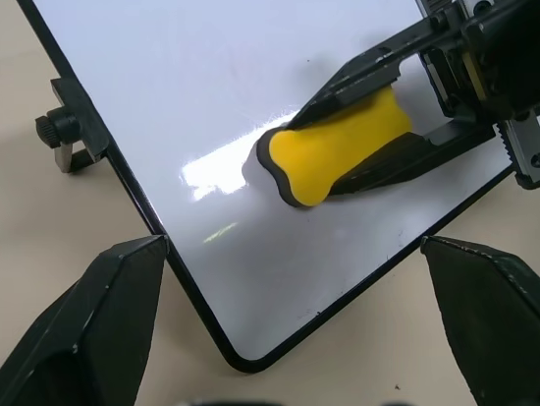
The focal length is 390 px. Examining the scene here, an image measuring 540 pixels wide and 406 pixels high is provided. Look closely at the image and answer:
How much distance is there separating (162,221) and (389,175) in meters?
0.09

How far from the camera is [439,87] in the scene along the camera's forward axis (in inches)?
6.79

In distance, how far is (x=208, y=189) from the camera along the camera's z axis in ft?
0.53

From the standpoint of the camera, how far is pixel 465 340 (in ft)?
0.28

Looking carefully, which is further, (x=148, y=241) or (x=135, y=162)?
(x=135, y=162)

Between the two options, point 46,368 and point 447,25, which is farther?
point 447,25

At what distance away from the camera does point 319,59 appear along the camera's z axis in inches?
7.81

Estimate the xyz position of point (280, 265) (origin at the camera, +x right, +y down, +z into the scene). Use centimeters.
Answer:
(0.4, 2.7, 16.8)

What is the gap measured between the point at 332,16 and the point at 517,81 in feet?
0.35

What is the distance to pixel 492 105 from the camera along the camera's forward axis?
0.15 meters

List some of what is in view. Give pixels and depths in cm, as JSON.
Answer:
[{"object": "faint pink trace", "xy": [245, 72], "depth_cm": 18.1}, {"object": "yellow eraser", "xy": [339, 145], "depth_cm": 16.3}]

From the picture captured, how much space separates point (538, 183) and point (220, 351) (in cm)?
14.2

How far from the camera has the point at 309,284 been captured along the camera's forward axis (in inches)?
6.74

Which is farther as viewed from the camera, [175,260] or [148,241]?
[175,260]

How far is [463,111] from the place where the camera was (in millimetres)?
166

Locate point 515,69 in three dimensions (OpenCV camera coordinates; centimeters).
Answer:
(8.5, -4.6, 13.4)

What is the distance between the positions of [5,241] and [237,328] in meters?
0.14

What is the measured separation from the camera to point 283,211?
17.4 cm
